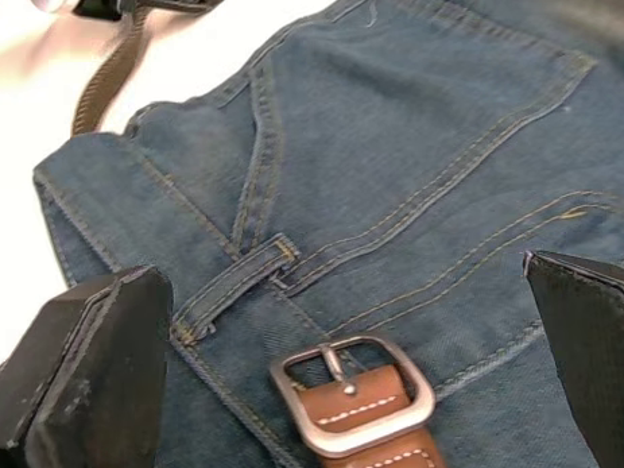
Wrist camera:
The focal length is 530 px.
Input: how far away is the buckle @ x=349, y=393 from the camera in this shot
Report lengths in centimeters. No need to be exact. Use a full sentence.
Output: The buckle @ x=349, y=393 sits 16 cm from the camera.
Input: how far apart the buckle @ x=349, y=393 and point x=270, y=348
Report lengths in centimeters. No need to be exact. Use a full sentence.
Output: The buckle @ x=349, y=393 and point x=270, y=348 are 4 cm apart.
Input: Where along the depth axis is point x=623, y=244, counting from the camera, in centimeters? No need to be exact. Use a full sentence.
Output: In camera coordinates, point x=623, y=244 has a depth of 19 cm.
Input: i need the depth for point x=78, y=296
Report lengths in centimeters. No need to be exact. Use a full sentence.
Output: From the lens, point x=78, y=296 is about 7 cm away.
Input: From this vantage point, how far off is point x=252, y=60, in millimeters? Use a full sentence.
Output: The distance between the lens and point x=252, y=60 is 313 mm.
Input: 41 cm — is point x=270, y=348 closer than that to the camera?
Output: yep
